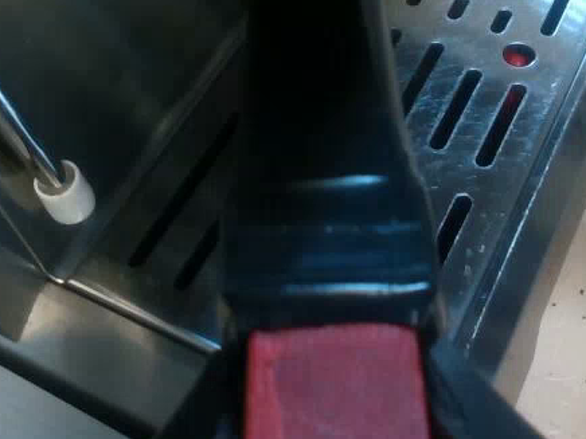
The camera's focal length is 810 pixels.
distant one of the handle near x=321, y=147, the slotted steel drip tray near x=523, y=24: The slotted steel drip tray
deeper of the spot at x=503, y=118 and the spot at x=292, y=330: The spot at x=503, y=118
est. distance the handle near x=321, y=147 to the spot at x=514, y=55: 7.9 inches
the spot at x=393, y=235 camera range: 3.9 inches
